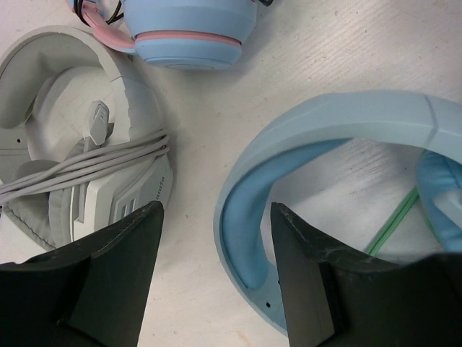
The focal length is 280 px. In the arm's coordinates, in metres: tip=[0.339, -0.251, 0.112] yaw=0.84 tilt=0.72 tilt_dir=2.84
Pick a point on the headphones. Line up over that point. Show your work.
Headphones: pixel (178, 34)
Going straight down, the gripper lands at: (229, 196)
Gap right in the picture ≈ -0.027 m
Gap up in the picture ≈ 0.090 m
Picture right, in the arm's axes = (cos(yaw), sin(yaw)) = (cos(0.84), sin(0.84)) = (0.667, 0.745)
Picture up, in the arm's axes = (-sin(yaw), cos(yaw)) = (-0.745, 0.667)
Move = gap right × picture right + gap up × picture up = -0.027 × (0.667, 0.745) + 0.090 × (-0.745, 0.667) = (-0.085, 0.040) m
Target = tip + move = (0.339, -0.251) + (-0.085, 0.040) = (0.254, -0.211) m
Length of the move = √((-0.085)² + 0.040²) = 0.094 m
Lined up already (within 0.02 m)? 0.094 ≥ 0.02, so no
